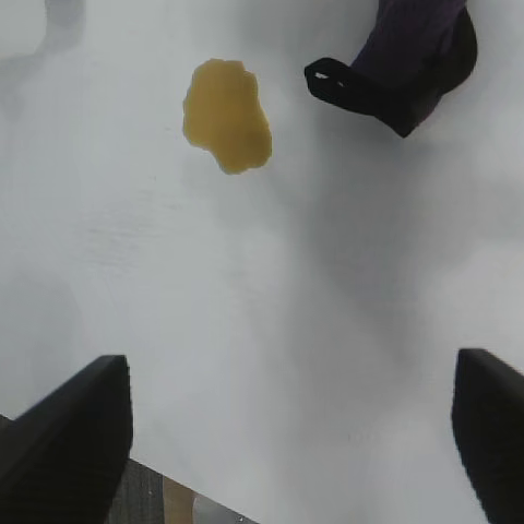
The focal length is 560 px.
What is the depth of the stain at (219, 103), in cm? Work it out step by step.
Physical size ≈ 7.0 cm
Endpoints: (208, 61), (238, 173)
Apparent size = sqrt((238 - 208)^2 + (173 - 61)^2) = 116 px
Depth = focal length * physical size / apparent size = 560 * 7.0 / 116 = 33.8 cm
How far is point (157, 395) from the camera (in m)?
0.406
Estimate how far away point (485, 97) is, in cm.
26.6
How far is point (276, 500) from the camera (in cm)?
35.9
